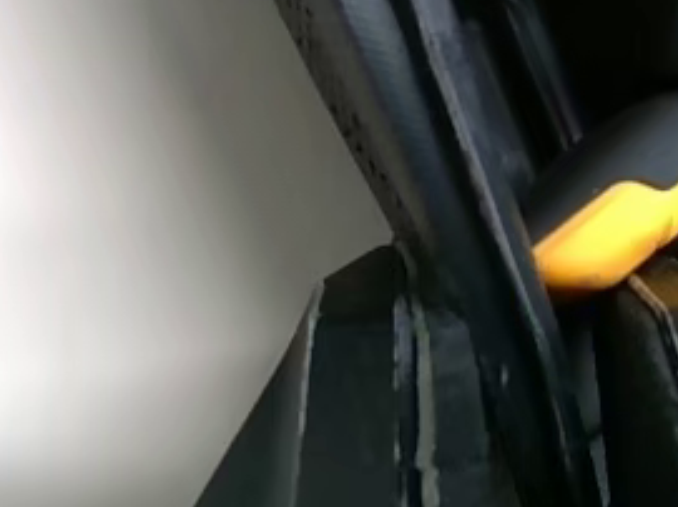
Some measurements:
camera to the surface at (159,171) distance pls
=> 10.5 centimeters
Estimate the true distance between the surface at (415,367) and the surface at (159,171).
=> 4.6 centimeters
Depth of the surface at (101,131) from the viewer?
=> 10.5 centimeters
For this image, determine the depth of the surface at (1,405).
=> 10.2 centimeters
